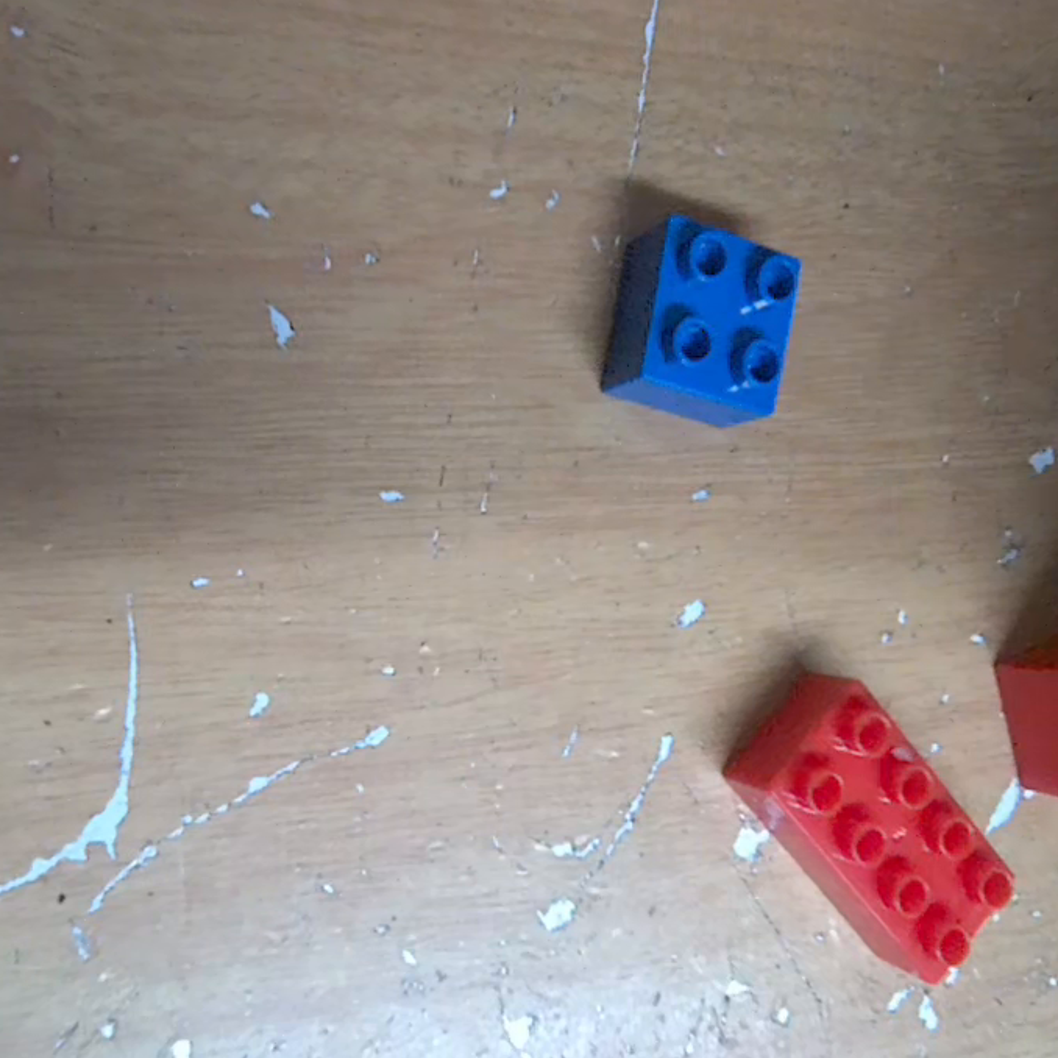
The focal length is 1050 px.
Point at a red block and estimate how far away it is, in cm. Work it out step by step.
Pixel: (830, 776)
Endpoints: (775, 713), (972, 937)
Apparent size = sqrt((972 - 775)**2 + (937 - 713)**2) = 298 px
Physical size ~ 6.5 cm
Depth = focal length * physical size / apparent size = 1050 * 6.5 / 298 = 22.9 cm
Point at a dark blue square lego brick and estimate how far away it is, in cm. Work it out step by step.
Pixel: (706, 289)
Endpoints: (617, 302), (788, 339)
Apparent size = sqrt((788 - 617)**2 + (339 - 302)**2) = 175 px
Physical size ~ 3.6 cm
Depth = focal length * physical size / apparent size = 1050 * 3.6 / 175 = 21.6 cm
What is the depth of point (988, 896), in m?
0.241
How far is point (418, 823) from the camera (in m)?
0.228
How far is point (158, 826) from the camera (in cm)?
21.2
